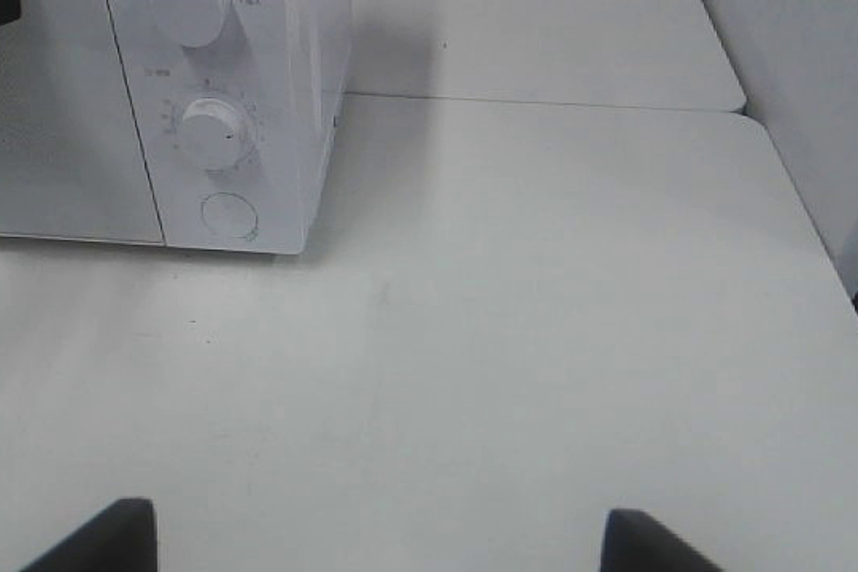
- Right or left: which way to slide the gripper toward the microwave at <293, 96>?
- Left.
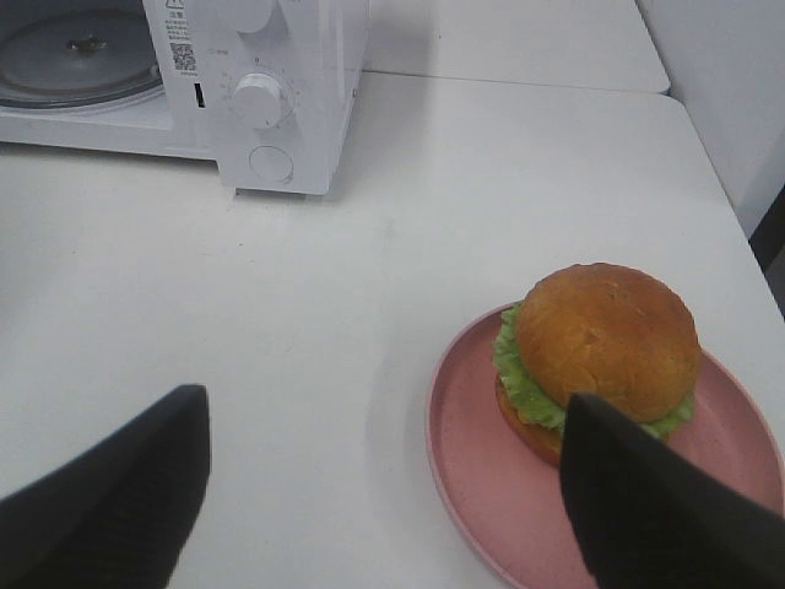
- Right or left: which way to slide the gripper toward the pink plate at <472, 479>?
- Right.
